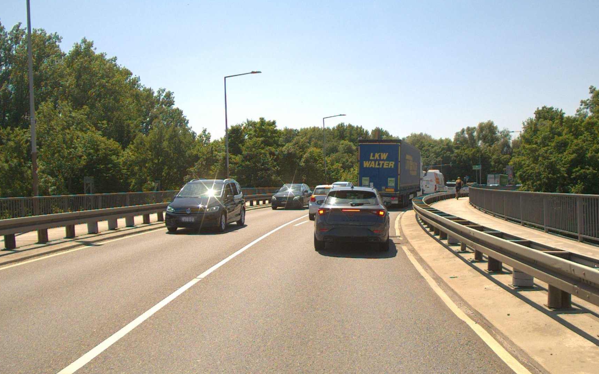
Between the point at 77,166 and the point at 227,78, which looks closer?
the point at 227,78

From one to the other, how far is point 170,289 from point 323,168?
57092 millimetres

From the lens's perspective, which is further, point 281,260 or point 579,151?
point 579,151

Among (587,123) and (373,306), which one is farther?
(587,123)

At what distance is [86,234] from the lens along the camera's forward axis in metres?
16.4

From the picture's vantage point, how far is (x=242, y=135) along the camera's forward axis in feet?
214

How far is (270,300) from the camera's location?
748 centimetres

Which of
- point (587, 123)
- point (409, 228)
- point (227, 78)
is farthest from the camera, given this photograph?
point (587, 123)

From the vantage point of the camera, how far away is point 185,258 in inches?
459

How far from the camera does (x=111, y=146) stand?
71.2 metres

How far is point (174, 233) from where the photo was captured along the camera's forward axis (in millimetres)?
17634

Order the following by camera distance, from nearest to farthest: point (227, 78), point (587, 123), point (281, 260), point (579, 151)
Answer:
point (281, 260) < point (227, 78) < point (579, 151) < point (587, 123)

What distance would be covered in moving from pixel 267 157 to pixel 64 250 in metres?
47.9

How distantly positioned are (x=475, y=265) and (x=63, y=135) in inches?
2391

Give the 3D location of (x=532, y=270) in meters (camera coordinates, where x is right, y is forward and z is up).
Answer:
(2.69, 6.46, -0.92)

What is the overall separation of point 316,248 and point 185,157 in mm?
61412

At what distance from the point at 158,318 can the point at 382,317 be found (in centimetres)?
258

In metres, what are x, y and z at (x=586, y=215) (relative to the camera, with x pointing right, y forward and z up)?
(6.16, 11.97, -0.59)

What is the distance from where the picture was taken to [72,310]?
23.1 feet

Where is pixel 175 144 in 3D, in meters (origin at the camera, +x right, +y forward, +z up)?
(-15.81, 71.43, 5.20)

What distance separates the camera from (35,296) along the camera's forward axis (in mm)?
7783

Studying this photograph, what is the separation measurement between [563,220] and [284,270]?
743 centimetres

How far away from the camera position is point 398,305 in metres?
7.24
